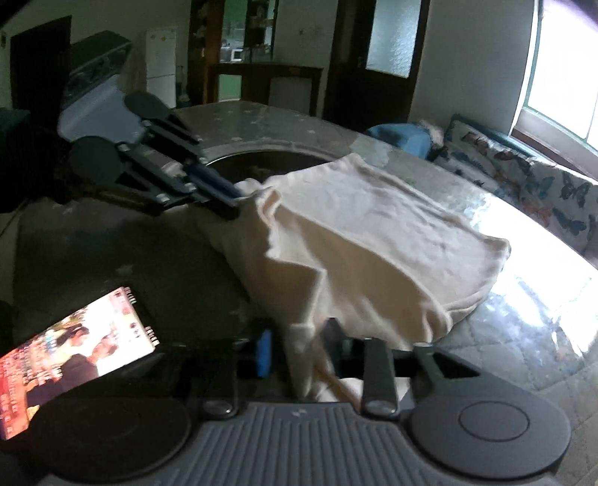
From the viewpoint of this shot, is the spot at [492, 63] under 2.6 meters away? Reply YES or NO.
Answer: YES
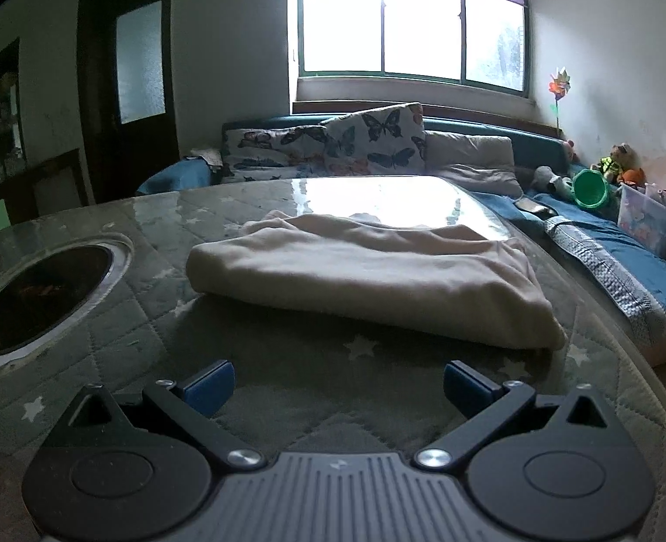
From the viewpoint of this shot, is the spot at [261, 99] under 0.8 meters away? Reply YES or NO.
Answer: NO
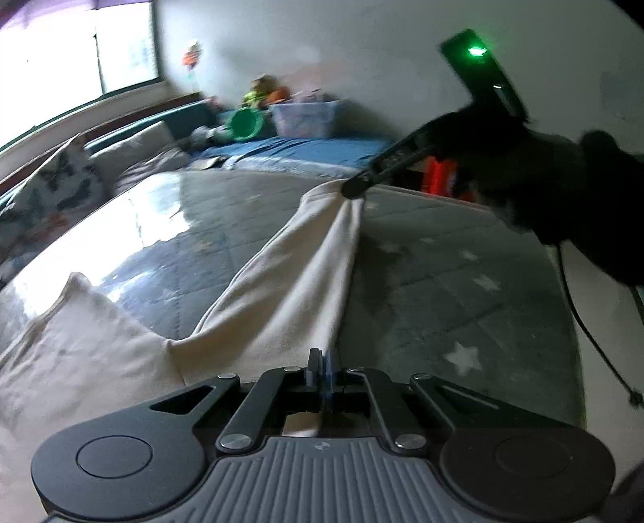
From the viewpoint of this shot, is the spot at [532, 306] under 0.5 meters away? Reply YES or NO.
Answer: YES
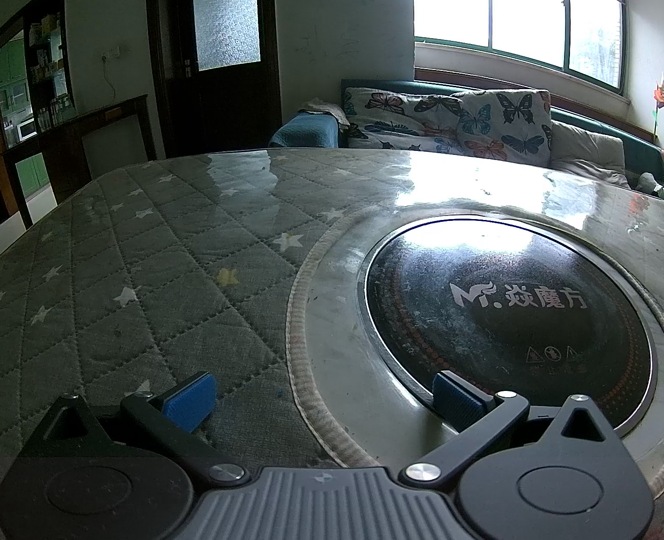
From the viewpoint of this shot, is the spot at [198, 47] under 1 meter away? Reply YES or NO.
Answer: NO
